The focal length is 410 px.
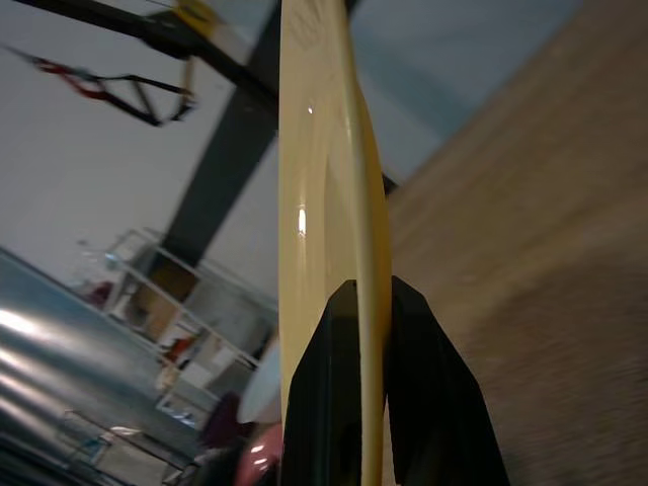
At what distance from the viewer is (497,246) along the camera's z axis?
33.8 centimetres

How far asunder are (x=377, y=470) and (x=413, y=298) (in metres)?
0.04

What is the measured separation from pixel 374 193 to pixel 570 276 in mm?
230

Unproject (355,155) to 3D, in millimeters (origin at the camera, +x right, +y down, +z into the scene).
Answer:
(5, -14, 69)

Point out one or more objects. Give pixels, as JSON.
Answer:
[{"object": "plate", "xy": [329, 191]}]

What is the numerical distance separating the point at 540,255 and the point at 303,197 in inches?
7.14

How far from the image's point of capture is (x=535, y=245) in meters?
0.30

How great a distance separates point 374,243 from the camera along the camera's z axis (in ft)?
0.23

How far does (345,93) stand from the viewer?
2.90 inches

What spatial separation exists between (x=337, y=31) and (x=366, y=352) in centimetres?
6.0

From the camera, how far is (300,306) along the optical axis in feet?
0.68

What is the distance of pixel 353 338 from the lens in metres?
0.07

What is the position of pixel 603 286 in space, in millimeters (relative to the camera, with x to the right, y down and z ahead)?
(153, 27, 225)

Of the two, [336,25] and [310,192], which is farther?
[310,192]

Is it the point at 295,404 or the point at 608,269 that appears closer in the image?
the point at 295,404

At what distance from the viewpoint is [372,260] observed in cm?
6.9

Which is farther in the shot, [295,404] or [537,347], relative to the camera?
[537,347]

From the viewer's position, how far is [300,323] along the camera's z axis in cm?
20.5
